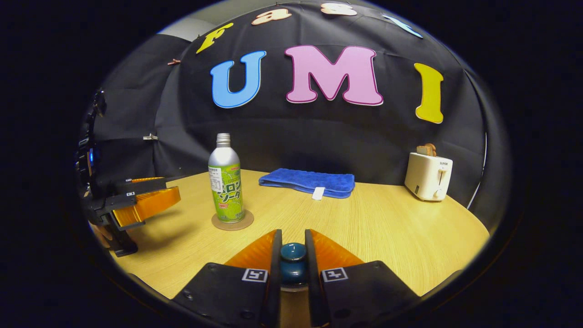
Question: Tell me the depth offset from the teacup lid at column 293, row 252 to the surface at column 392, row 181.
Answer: The surface at column 392, row 181 sits 442 millimeters further back.

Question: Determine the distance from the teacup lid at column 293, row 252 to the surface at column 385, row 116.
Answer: It's about 579 millimeters.

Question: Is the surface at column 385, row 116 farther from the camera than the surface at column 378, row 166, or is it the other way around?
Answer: The surface at column 378, row 166 is farther.

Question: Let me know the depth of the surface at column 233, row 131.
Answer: Around 665 millimeters.

